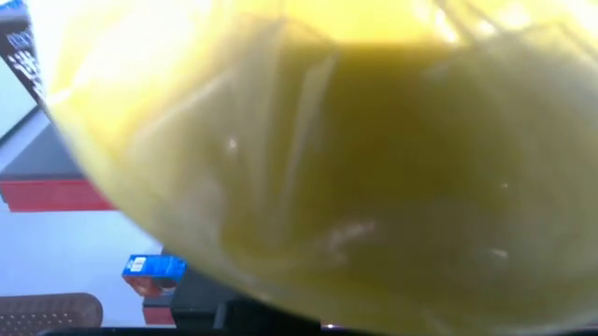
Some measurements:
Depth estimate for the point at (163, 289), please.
about 64.9 centimeters
